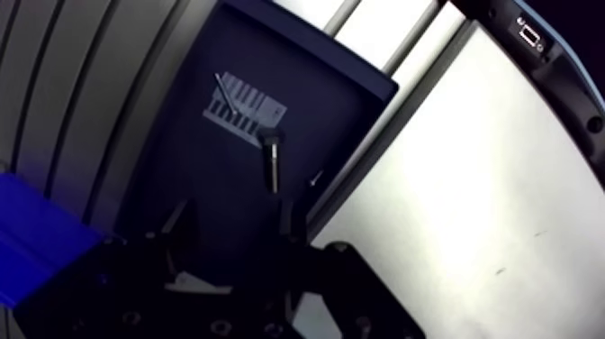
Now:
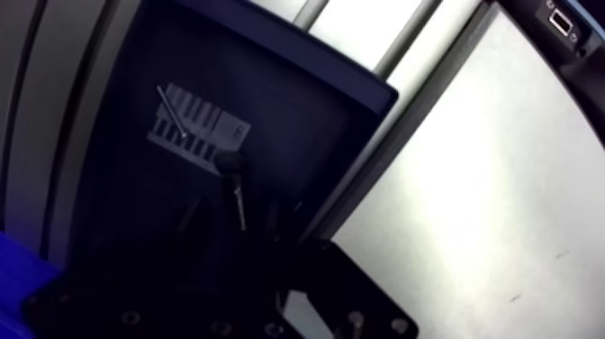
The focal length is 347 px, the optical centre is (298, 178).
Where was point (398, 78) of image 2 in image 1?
[400, 76]
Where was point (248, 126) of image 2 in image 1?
[284, 109]
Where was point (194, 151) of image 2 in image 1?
[240, 126]
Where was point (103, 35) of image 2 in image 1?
[170, 30]
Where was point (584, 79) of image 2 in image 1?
[551, 81]
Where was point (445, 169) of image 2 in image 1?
[435, 148]
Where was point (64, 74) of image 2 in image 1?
[132, 59]
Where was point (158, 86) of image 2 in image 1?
[216, 73]
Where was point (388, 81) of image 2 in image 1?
[393, 78]
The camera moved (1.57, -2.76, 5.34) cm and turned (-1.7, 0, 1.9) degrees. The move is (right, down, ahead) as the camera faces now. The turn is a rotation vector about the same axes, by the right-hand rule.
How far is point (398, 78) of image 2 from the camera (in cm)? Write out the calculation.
In image 1: (400, 76)
Lens distortion: too large to triangulate
Estimated depth ≈ 18.0 cm
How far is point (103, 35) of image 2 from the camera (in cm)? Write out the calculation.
In image 1: (170, 30)
Lens distortion: too large to triangulate
Estimated depth ≈ 16.0 cm
